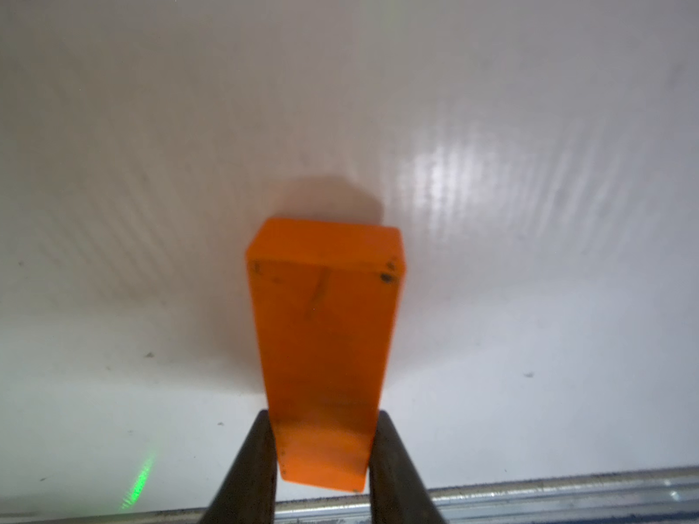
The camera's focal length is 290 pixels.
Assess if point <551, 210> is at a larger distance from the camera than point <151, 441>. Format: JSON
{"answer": false}
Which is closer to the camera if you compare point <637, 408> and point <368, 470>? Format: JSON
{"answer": "point <368, 470>"}
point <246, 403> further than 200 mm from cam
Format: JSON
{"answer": false}
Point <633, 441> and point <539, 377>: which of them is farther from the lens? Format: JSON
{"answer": "point <633, 441>"}
